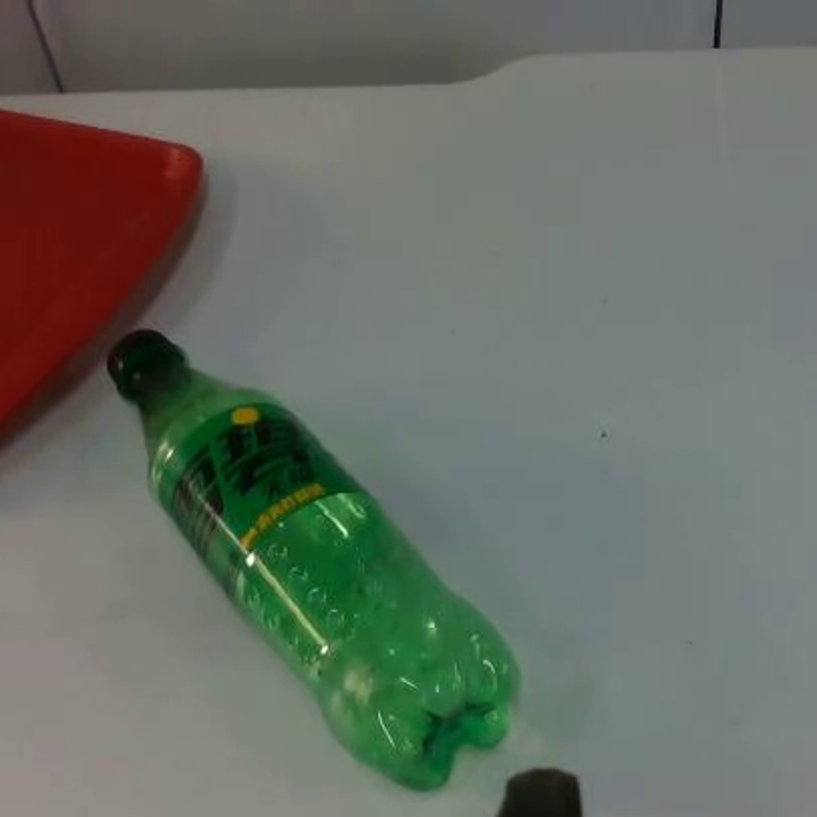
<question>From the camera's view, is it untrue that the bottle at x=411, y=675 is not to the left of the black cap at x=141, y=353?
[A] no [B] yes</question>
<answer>[A]</answer>
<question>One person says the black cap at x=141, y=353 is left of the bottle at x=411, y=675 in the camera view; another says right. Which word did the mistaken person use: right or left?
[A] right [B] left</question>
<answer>[A]</answer>
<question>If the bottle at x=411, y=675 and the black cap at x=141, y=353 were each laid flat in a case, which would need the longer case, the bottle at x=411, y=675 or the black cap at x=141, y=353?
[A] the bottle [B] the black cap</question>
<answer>[A]</answer>
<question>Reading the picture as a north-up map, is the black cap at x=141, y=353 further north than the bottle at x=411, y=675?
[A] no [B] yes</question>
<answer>[B]</answer>
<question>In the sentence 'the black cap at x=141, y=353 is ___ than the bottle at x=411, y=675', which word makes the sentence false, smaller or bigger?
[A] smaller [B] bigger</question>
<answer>[B]</answer>
